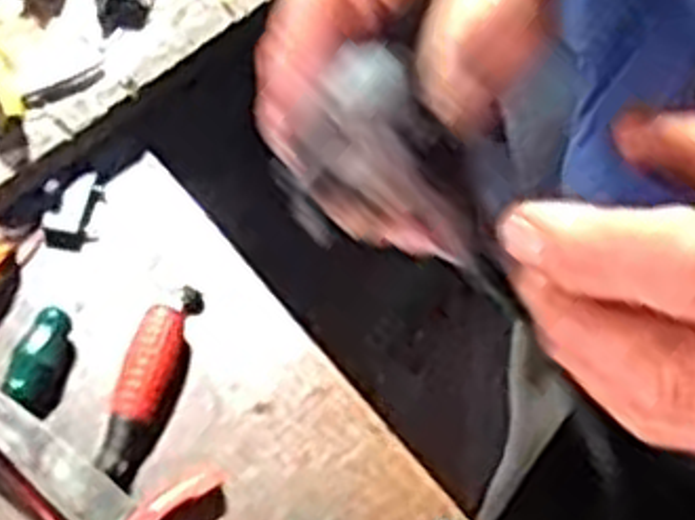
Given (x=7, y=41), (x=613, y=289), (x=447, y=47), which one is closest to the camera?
(x=613, y=289)

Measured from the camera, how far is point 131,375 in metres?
0.581

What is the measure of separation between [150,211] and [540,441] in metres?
0.254

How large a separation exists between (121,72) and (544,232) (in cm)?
39.0

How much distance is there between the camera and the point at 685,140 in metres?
0.326

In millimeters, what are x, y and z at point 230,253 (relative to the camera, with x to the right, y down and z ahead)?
(-56, -3, 629)

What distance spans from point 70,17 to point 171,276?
142 millimetres

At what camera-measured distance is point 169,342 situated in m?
0.588

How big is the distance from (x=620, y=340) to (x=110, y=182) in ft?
1.336

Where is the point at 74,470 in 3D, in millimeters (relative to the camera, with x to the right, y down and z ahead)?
(-118, 91, 558)

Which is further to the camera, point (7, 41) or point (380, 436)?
point (7, 41)

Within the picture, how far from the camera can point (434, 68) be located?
1.029ft

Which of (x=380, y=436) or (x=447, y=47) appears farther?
(x=380, y=436)

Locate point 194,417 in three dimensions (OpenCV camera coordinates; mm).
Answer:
(-69, 72, 591)

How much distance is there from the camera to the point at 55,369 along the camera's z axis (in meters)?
0.584

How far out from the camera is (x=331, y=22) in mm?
323

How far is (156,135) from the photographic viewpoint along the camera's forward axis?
2.140ft

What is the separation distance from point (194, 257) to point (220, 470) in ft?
0.360

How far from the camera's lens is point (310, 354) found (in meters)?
0.610

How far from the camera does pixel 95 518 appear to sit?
554 millimetres

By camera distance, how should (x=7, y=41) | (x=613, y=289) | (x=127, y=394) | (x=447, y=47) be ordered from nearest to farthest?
(x=613, y=289) < (x=447, y=47) < (x=127, y=394) < (x=7, y=41)

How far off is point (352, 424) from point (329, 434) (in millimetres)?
12

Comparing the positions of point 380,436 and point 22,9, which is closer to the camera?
point 380,436
